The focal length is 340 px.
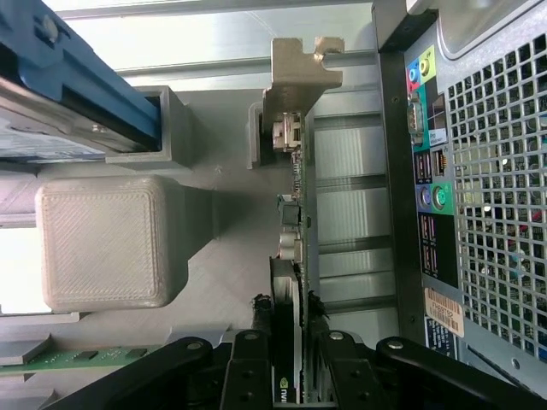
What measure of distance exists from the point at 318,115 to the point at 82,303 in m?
0.180

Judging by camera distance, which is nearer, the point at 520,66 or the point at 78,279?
the point at 78,279

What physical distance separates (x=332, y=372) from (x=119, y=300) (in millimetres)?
54

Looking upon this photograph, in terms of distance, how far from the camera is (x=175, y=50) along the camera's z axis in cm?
21.2

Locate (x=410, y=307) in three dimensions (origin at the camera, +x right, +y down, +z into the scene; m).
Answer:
(0.084, 0.060, 0.204)

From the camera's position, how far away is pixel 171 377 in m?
0.087

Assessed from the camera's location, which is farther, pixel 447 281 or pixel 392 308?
pixel 392 308

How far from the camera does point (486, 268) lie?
0.143m

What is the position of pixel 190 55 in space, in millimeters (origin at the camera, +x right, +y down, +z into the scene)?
(-52, -98, 212)

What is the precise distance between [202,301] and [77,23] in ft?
0.633

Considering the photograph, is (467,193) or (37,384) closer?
(467,193)

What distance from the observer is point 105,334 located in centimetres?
20.9

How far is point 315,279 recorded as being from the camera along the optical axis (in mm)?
216

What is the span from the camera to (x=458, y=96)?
15.2 centimetres

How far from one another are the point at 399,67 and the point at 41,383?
29.1cm

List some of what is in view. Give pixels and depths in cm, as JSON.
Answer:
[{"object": "holder", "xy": [107, 243], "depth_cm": 6.9}, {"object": "gpu", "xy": [291, 248], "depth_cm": 15.0}, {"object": "hard drive", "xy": [77, 94], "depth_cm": 10.2}]

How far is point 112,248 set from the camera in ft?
0.228

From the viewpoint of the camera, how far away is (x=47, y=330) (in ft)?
0.676
